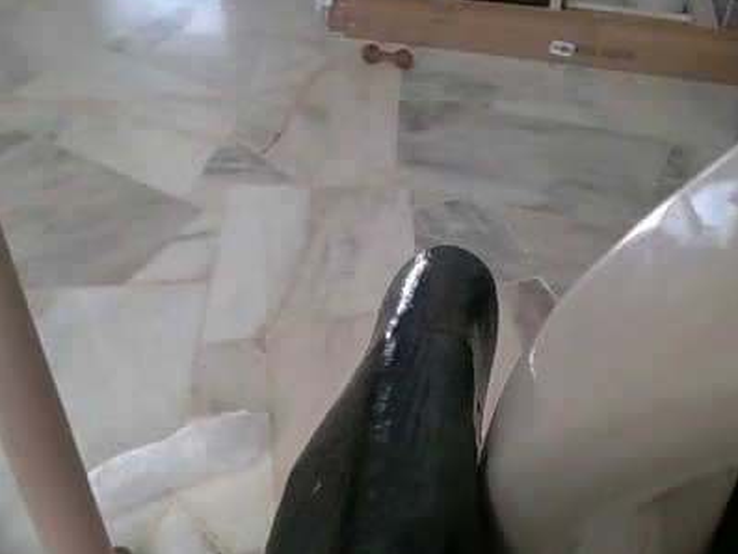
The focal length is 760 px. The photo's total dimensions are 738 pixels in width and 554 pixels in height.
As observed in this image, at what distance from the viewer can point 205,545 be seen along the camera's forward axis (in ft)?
2.73

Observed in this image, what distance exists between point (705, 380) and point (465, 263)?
0.127 ft

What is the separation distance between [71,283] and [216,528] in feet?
1.52

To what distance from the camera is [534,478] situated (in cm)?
6.5

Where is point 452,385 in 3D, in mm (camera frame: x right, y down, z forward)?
(8, 11, 73)

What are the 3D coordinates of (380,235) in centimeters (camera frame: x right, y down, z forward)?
(1.9, -6.6, 118.8)

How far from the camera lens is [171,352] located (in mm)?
1025

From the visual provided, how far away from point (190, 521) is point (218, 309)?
318mm

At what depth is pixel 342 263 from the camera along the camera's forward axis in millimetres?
1143

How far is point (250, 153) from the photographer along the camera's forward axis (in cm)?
135.7

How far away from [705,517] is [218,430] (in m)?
0.89

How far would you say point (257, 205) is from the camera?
124.7 centimetres

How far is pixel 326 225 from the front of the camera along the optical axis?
3.965ft

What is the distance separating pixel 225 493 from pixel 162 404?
15.7 centimetres

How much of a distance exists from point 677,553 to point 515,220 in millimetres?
1171

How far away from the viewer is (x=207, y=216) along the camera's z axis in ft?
4.03

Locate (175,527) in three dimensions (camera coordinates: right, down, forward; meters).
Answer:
(-0.209, 0.272, 0.848)

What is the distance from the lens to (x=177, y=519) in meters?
0.85
